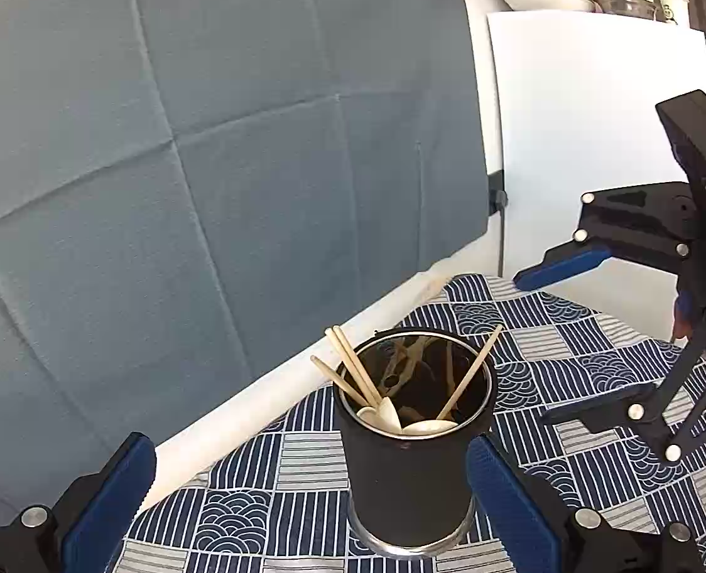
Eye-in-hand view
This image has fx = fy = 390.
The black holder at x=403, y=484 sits 8.4 inches from the camera.
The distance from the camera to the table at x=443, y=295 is 23.3 inches.
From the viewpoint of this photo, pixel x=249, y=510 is 12.4 inches away.
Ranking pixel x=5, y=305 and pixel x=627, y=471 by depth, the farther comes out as pixel x=627, y=471.
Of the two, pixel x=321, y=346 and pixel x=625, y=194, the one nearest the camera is pixel x=625, y=194.
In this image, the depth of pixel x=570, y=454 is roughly 12.8 inches.
